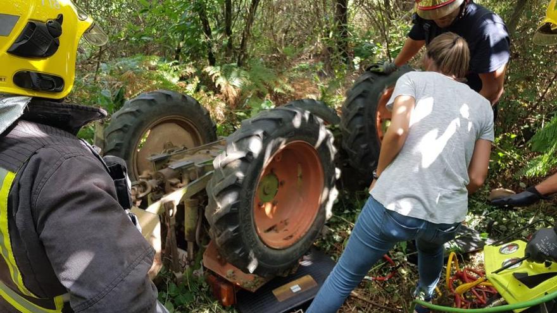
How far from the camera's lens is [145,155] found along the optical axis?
142 inches

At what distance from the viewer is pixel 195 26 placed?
6375mm

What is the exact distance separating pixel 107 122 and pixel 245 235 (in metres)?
2.83

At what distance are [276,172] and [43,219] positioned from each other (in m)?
2.32

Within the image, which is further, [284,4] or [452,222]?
[284,4]

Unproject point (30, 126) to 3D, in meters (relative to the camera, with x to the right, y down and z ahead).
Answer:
(-0.73, -0.09, 1.19)

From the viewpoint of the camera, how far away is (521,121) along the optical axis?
477cm

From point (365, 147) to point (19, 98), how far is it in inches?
116

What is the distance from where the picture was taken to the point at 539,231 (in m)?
2.15

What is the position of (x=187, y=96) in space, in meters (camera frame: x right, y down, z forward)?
(-0.86, -0.57, 3.80)

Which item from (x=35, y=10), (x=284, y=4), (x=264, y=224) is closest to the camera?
(x=35, y=10)

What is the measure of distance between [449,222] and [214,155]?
1.90 metres

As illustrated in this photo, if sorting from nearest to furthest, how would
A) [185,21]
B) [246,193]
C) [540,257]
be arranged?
1. [540,257]
2. [246,193]
3. [185,21]

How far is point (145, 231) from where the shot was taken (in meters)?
2.32

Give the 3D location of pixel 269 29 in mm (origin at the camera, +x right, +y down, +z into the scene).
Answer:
(-156, -2319, 7352)

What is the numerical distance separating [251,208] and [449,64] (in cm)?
154

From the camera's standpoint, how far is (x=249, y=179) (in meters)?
2.66

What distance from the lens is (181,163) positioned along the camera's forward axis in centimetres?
309

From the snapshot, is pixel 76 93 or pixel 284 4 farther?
pixel 284 4

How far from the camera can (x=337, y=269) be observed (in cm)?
253

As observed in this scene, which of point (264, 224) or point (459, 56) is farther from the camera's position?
point (264, 224)

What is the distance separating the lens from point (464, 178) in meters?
2.31

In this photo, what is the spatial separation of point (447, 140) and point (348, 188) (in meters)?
1.98
